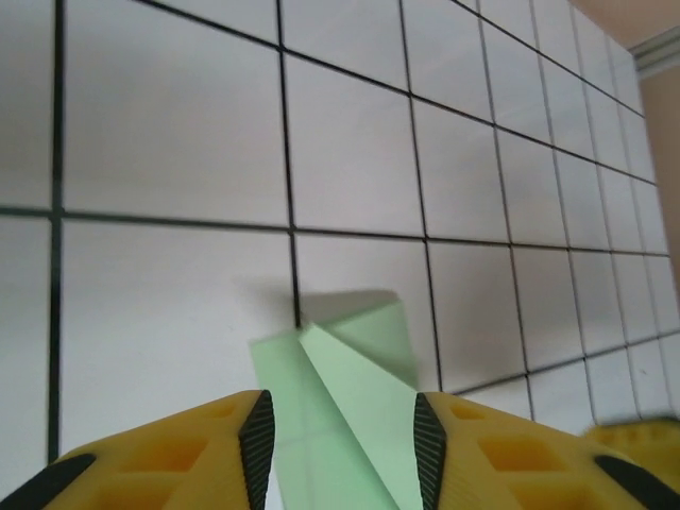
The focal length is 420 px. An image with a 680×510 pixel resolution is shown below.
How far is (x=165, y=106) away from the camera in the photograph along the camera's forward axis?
183 mm

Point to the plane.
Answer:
(351, 425)

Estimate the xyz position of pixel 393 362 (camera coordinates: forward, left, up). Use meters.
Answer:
(0.239, -0.032, -0.060)

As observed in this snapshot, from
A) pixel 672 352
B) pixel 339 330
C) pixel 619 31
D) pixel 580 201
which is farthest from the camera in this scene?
pixel 619 31

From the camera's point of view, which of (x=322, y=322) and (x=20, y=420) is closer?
(x=20, y=420)

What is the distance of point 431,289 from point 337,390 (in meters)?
0.100

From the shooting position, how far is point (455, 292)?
0.282 meters

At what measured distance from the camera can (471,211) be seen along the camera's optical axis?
307 mm

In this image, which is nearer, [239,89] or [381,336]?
[239,89]

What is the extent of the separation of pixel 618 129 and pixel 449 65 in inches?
13.40

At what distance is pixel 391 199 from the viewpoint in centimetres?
25.9

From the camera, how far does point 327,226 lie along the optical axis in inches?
8.89

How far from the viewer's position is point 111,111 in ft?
0.554

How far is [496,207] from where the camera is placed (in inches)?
12.92

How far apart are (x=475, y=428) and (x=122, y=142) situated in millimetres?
166

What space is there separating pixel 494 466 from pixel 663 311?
59.1 centimetres

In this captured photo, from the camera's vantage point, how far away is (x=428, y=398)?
8.3 centimetres

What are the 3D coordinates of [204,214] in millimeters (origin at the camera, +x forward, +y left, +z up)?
(186, 59, 19)
